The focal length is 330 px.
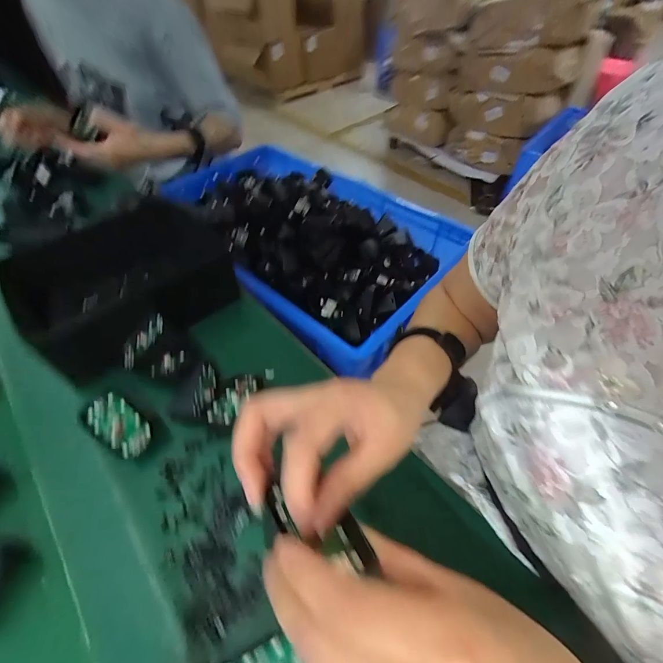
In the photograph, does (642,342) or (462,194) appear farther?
(462,194)

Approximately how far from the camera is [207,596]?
0.267m

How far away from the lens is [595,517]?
0.548ft

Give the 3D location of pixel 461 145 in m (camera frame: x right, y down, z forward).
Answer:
(0.645, -0.928, 1.633)

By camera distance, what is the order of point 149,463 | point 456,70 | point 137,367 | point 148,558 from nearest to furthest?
1. point 148,558
2. point 149,463
3. point 137,367
4. point 456,70

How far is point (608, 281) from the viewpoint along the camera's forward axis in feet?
0.565

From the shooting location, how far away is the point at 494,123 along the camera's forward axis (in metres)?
1.432

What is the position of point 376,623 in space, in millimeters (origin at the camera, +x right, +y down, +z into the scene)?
(16, 103, 116)

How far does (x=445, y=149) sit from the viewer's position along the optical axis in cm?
166.6

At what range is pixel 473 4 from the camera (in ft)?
4.390

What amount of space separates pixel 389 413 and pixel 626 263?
0.484ft

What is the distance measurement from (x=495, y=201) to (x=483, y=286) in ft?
5.372

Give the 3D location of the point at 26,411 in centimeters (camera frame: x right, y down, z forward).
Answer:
(-36.5, 9.6, 39.2)

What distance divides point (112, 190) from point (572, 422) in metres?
0.744

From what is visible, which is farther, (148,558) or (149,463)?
(149,463)

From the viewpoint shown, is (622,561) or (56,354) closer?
(622,561)

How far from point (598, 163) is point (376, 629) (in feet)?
0.801

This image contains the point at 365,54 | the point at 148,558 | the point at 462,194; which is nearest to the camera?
the point at 148,558

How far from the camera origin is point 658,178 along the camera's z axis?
0.156m

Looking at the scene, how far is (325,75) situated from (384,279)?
2.208m

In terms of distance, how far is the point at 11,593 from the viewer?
10.44 inches

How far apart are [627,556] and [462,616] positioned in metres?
0.110

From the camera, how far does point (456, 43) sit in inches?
51.29
